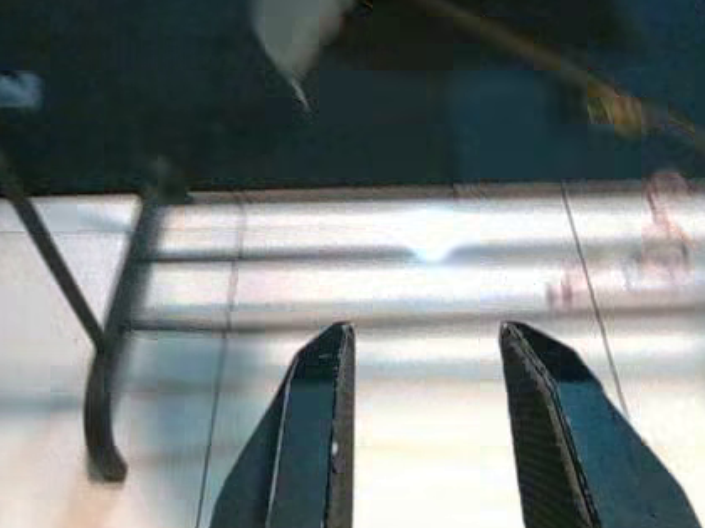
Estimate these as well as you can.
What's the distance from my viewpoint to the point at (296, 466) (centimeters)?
About 7.7 centimeters from the camera.

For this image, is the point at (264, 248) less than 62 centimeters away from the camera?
No

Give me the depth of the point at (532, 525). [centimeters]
It's roughly 8.6 centimeters from the lens.

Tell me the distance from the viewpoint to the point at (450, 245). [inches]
I'd say 42.7 inches.

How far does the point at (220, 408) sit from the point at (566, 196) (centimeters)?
About 66.2 centimeters apart.

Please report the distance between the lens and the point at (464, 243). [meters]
It's roughly 1.087 meters from the lens.

